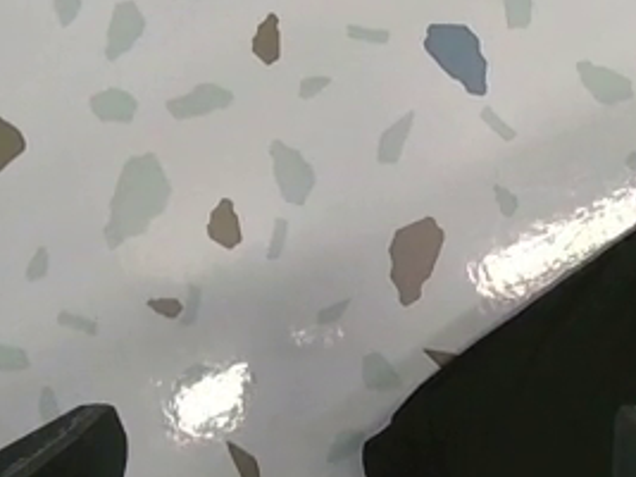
From this vantage point, how far off is the surface at (8, 249), in inches?
around 9.7 inches
I'm trying to figure out how much farther back the surface at (506, 208) is than the surface at (25, 475). Any idea, in inches?
around 4.8 inches
Find the distance between the surface at (460, 232) and the surface at (603, 106). Use inches.
around 1.9 inches
Can you tell how far the surface at (384, 75) is from the camera, in inches?
around 9.5 inches
How far does the camera sit from the surface at (625, 385), in inches?
around 8.9 inches
Please tell me the depth of the surface at (460, 232) as seen from the camera. Use inches.
around 9.3 inches
Based on this photo, what's the distance between the surface at (8, 249) and the surface at (625, 385), in inches?
around 6.3 inches
